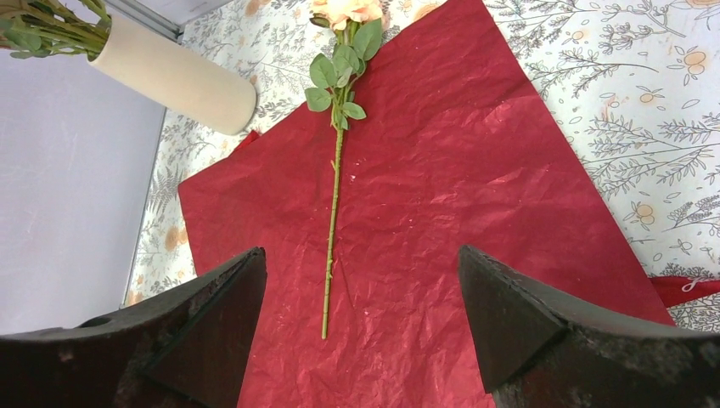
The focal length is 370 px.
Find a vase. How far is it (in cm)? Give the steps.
Position in the image: (168, 72)
Edge pixels: (162, 104), (189, 50)
Size in pixels = √((189 − 162)² + (104 − 50)²) = 60 px
Real size ≈ 8.5 cm
Depth = focal length × real size / size in pixels = 370 × 8.5 / 60 = 52.4 cm
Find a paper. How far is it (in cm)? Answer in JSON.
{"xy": [464, 173], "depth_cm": 38.2}
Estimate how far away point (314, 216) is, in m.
0.483
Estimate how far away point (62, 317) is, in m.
0.715
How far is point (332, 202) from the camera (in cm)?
47.0
